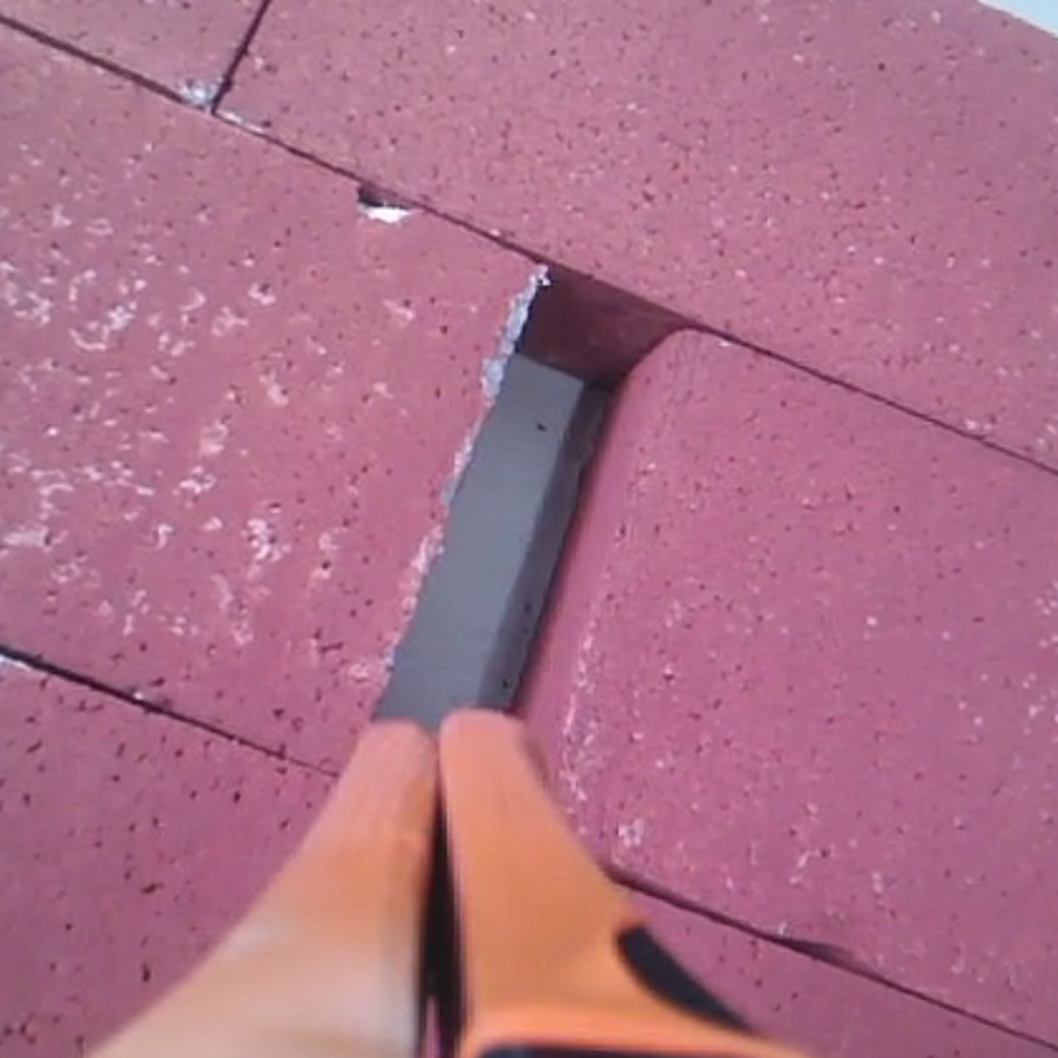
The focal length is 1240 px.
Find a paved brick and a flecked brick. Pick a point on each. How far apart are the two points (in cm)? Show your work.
Paved brick: at (26, 352), depth ≈ 24.7 cm
Flecked brick: at (900, 698), depth ≈ 26.1 cm
Difference in the image plane ≈ 19.1 cm
Depth difference = 26.1 − 24.7 = 1.4 cm
Total distance = √(difference in the image plane² + depth difference²) = √(19.1² + 1.4²) = 19.2 cm
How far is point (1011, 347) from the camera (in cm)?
29.0
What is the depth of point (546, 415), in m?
0.32
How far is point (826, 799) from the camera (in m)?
0.25
